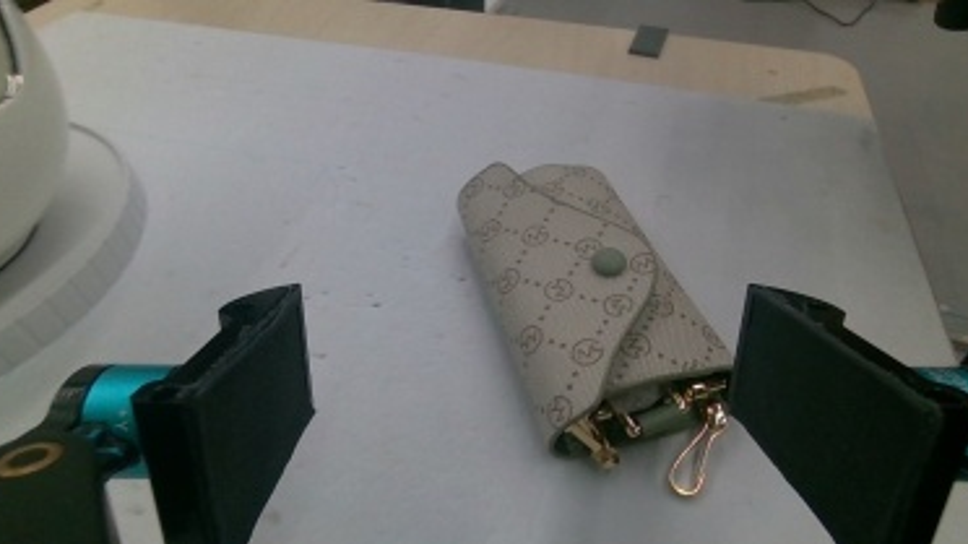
[request] Does the grey monogrammed key pouch measure wider than 2.2 cm across? Return a boolean.
[reply] True
